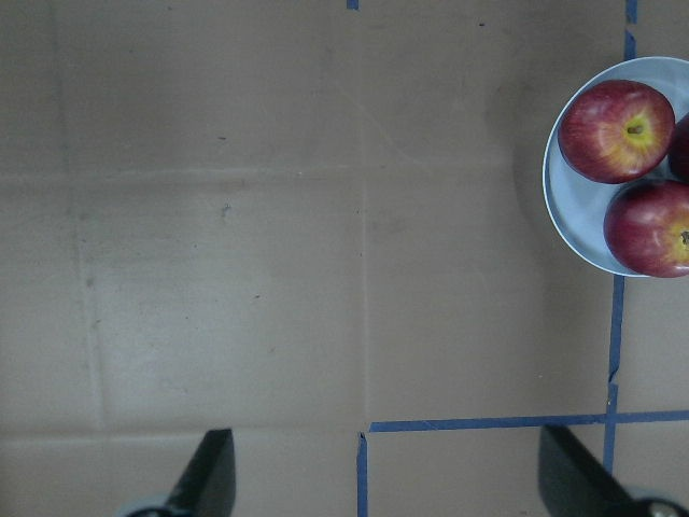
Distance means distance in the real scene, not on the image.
Let me check the distance from the spot at (436,359) to the spot at (626,287).
=> Around 18.8 cm.
Between the spot at (641,25) and the spot at (616,70), what's the distance?
=> 5.4 cm or so.
Tell me how far into the scene the spot at (436,359) sits, measured from the camera.
=> Roughly 46.9 cm.
The spot at (603,307) from the spot at (381,111), distance?
=> Somewhere around 27.3 cm.
How far from the camera would you say the spot at (626,287) is?
=> It's 46.2 cm away.
distance camera the spot at (356,141)
=> 43.6 cm.
Is the separation between the spot at (641,25) and the camera under 30 cm?
=> No.
What depth would a depth sensor at the camera report for the spot at (381,111)?
=> Depth: 43.2 cm.
